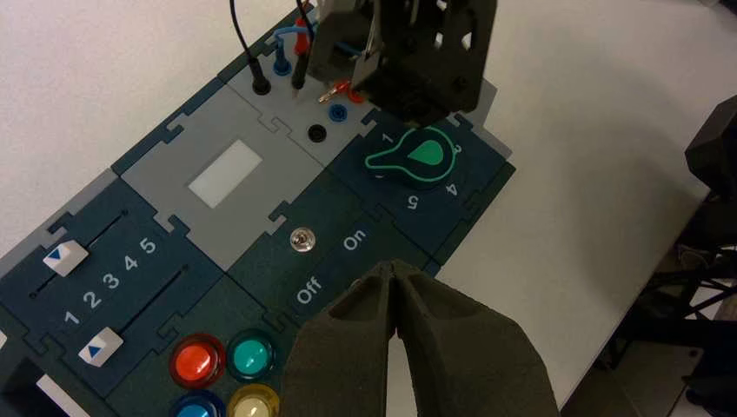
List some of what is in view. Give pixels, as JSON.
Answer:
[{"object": "blue wire", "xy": [280, 52]}]

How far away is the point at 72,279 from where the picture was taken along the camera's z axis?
23.6cm

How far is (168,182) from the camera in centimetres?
25.8

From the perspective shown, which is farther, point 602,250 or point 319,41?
point 602,250

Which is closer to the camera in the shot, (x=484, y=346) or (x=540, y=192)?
(x=484, y=346)

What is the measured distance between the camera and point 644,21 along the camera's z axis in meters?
0.356

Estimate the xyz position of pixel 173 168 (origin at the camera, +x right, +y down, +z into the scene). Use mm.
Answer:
(-135, -29, 261)

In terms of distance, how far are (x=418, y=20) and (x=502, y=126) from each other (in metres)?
0.194

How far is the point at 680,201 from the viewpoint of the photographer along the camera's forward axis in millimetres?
308

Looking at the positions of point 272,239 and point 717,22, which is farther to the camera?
point 717,22

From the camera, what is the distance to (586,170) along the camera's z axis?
1.002 feet

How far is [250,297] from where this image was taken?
247 mm

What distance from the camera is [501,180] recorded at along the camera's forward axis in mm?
288

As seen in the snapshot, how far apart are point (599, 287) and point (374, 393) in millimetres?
278

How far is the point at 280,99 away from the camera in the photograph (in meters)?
0.283

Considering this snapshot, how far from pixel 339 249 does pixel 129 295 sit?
0.137 metres

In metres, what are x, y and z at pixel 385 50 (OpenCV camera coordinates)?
(0.007, -0.057, 0.134)

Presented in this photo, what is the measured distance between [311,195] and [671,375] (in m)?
0.604
